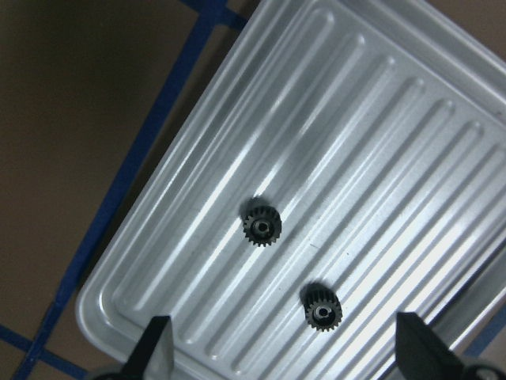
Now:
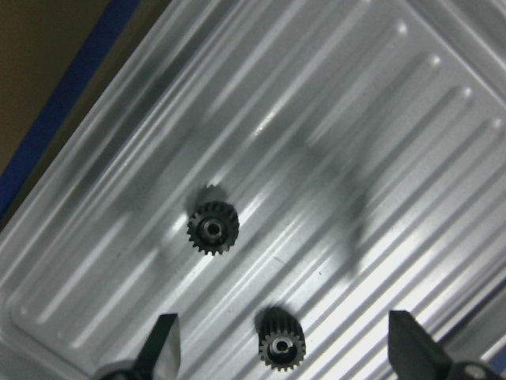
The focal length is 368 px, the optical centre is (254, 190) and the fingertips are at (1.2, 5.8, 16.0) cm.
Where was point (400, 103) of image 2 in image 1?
[397, 117]
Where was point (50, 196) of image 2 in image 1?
[141, 214]
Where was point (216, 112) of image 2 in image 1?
[256, 139]
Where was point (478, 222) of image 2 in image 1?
[471, 202]
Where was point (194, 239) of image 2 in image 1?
[249, 236]
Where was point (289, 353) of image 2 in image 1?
[329, 317]
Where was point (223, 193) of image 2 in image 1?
[267, 199]
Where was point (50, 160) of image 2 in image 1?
[140, 187]
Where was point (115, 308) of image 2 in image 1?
[192, 293]
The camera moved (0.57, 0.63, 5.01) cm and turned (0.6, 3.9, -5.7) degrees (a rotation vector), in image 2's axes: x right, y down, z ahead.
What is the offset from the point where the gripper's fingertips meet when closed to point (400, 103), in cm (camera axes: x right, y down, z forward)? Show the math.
Match in image 1: (397, 117)
Lens distortion: small
Corrected for the turn = (397, 117) rotated by (-0.6, -3.9, 5.7) degrees = (375, 136)
Parallax in y = 136 - 103 = 33 px
Pixels from centre = 136 - 190 = -54 px
Depth = (focal length * move down - pixels from centre * move ahead) / parallax = (368 * 0.63 - (-54) * 5.01) / 33 = (231.84 - (-270.54)) / 33 = 502.38 / 33 = 15.2 cm
Right of the camera = (x - centre x) * depth / focal length = (400 - 254) * 15.2 / 368 = 6.0 cm
Down from the camera = (y - centre y) * depth / focal length = (103 - 190) * 15.2 / 368 = -3.6 cm
From the fingertips = (right, down, depth) - fingertips = (6.0, -3.6, 15.2) - (1.2, 5.8, 16.0) = (4.8, -9.4, -0.8) cm
Between the fingers? no
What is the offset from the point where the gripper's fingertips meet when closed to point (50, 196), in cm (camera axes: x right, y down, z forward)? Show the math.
Match in image 1: (141, 214)
Lens distortion: small
Corrected for the turn = (141, 214) rotated by (-0.6, -3.9, 5.7) degrees = (111, 206)
Parallax in x = 111 - 50 = 61 px
Pixels from centre = 111 - 254 = -143 px
Depth = (focal length * move right - pixels from centre * move ahead) / parallax = (368 * 0.57 - (-143) * 5.01) / 61 = (209.76 - (-716.43)) / 61 = 926.19 / 61 = 15.2 cm
Right of the camera = (x - centre x) * depth / focal length = (50 - 254) * 15.2 / 368 = -8.4 cm
Down from the camera = (y - centre y) * depth / focal length = (196 - 190) * 15.2 / 368 = 0.2 cm
From the fingertips = (right, down, depth) - fingertips = (-8.4, 0.2, 15.2) - (1.2, 5.8, 16.0) = (-9.6, -5.6, -0.8) cm
Between the fingers? no
